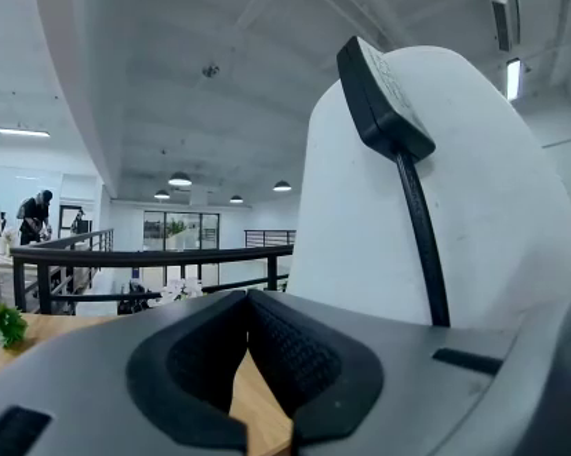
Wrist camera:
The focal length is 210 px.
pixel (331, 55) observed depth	267 centimetres
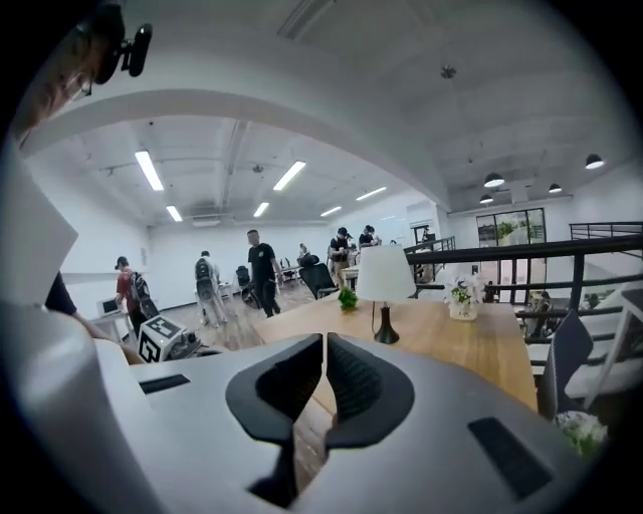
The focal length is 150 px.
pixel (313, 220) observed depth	631 centimetres
